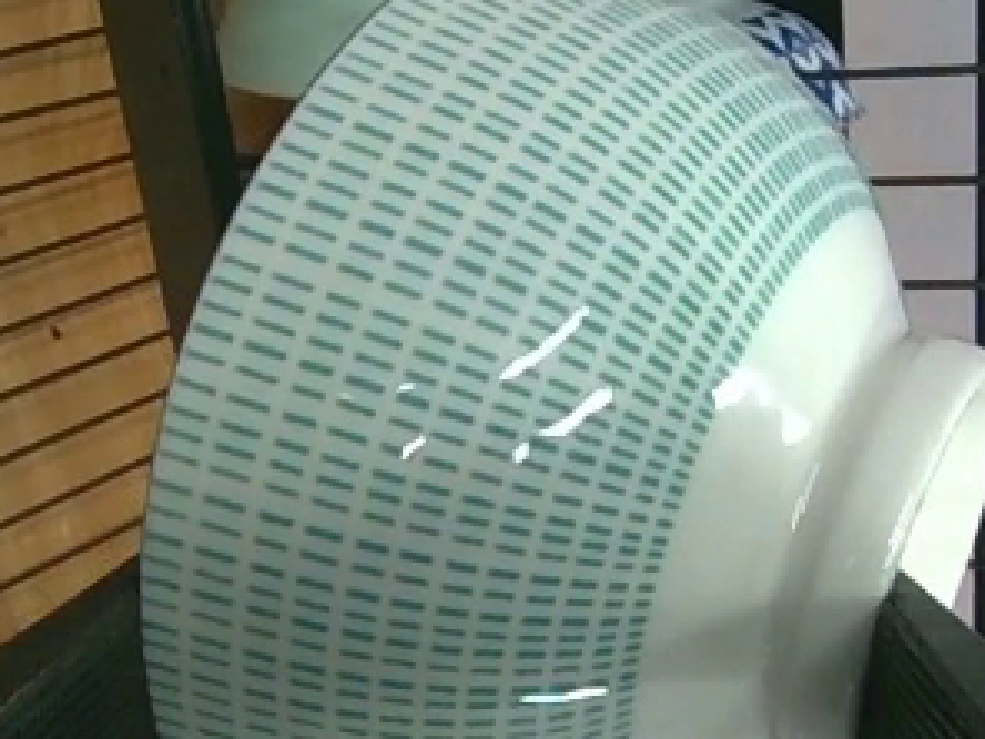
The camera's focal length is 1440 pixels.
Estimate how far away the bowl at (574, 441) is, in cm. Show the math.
True size ≈ 6.6 cm
Opposite edges: (193, 311), (885, 588)
Size in pixels = √((885 - 193)² + (588 - 311)²) = 745 px
Depth = focal length · true size / size in pixels = 1440 · 6.6 / 745 = 12.8 cm
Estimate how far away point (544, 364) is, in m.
0.119
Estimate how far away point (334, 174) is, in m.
0.121
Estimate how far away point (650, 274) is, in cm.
12.3
